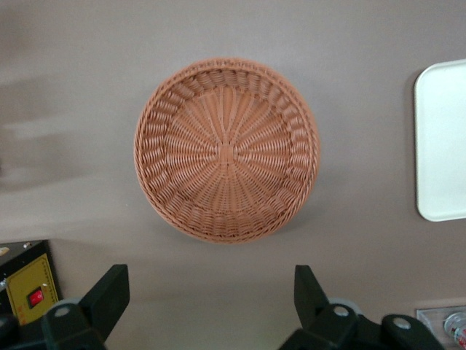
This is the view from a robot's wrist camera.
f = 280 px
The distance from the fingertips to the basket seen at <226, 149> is thirty-four centimetres.
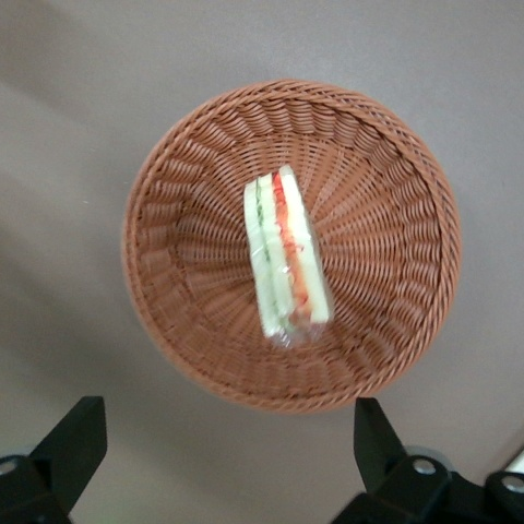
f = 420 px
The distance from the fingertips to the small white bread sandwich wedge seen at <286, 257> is seventeen centimetres.
